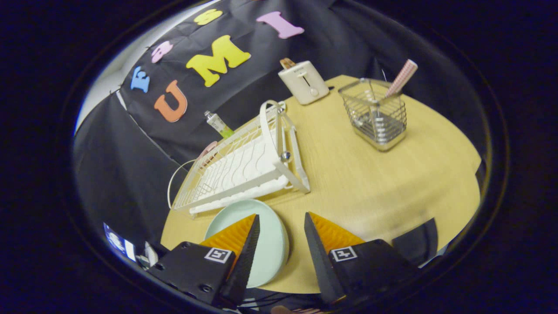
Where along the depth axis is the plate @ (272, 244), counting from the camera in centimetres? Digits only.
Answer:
17.1
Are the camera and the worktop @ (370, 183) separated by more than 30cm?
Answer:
No
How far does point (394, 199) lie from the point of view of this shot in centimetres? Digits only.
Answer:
12.8
